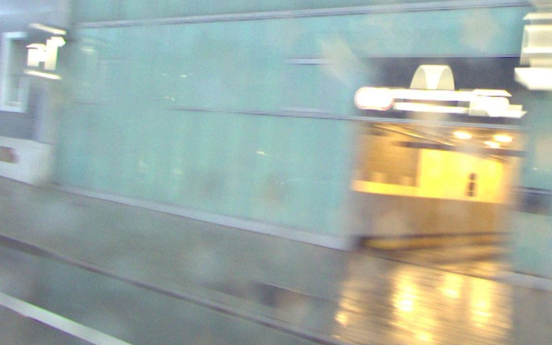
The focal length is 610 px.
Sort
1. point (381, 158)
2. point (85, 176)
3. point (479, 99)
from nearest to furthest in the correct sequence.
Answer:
point (479, 99) < point (85, 176) < point (381, 158)

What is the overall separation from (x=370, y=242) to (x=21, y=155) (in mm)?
11727

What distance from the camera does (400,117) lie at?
11209mm

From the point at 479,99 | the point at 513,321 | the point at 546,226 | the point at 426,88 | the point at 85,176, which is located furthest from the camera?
the point at 85,176

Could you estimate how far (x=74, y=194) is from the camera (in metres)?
17.8

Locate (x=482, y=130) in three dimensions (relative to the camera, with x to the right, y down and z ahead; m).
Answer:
(3.70, -0.73, 10.44)

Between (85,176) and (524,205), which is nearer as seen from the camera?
(524,205)

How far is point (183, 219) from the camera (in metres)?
14.7

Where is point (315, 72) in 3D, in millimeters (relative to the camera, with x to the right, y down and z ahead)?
(860, -1959, 12551)

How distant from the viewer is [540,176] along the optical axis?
30.8ft

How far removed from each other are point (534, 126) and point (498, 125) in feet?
1.92

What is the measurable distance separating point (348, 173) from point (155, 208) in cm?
577

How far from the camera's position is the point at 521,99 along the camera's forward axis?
31.6 feet

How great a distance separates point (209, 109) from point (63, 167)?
19.9ft

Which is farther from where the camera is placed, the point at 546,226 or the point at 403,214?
the point at 403,214

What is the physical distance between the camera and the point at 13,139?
1966 cm

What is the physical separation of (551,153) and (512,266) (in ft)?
6.26

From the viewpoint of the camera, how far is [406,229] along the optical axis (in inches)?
549

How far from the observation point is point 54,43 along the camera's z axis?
18.0m

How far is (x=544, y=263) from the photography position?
9.23 metres

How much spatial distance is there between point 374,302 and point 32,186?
541 inches

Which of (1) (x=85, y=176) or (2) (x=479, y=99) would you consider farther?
(1) (x=85, y=176)

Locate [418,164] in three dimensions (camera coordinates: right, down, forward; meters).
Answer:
(8.25, -0.45, 34.24)
